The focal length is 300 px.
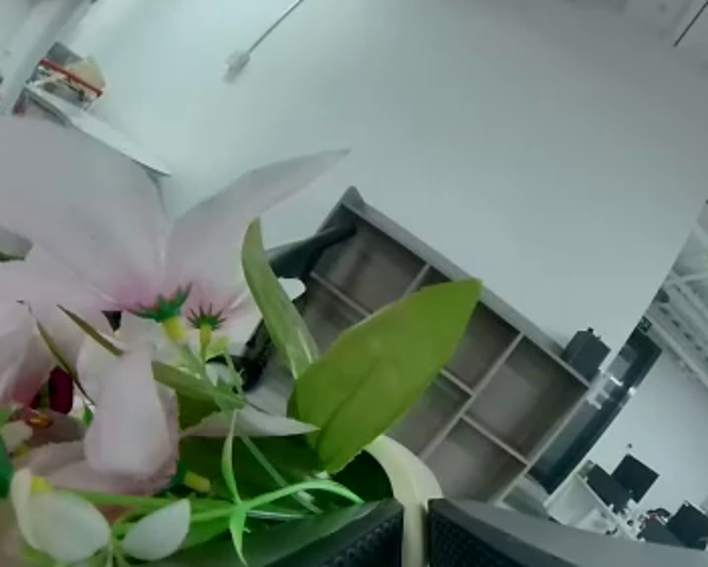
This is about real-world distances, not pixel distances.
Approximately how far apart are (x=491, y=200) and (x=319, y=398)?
968 millimetres

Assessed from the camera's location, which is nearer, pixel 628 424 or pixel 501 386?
pixel 501 386

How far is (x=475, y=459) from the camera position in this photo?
794 mm

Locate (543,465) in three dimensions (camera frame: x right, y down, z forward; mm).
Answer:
(2198, 2089, 2697)

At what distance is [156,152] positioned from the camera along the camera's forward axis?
139.5 centimetres

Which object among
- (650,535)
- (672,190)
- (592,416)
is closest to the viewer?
(672,190)

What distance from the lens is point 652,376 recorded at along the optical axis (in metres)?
2.27

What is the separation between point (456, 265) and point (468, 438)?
549mm

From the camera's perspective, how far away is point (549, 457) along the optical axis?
8.820 feet

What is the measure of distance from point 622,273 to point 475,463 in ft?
2.60

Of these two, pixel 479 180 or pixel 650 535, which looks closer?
pixel 479 180

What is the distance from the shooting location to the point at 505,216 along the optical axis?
0.89m

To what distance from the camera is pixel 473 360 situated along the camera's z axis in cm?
83.7

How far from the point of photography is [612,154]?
0.82 metres

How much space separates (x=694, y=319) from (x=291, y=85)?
3544 mm

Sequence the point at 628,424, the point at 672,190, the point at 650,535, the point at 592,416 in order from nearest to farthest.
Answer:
the point at 672,190
the point at 650,535
the point at 628,424
the point at 592,416

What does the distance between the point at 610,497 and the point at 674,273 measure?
223.9 cm

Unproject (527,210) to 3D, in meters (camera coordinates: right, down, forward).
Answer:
(0.533, -0.250, 0.873)

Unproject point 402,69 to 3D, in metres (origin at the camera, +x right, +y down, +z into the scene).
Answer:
(0.153, -0.827, 1.087)

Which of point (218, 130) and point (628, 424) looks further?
point (628, 424)

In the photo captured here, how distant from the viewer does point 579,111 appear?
869 millimetres

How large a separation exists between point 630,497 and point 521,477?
2.70 metres

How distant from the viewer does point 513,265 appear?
2.812 ft
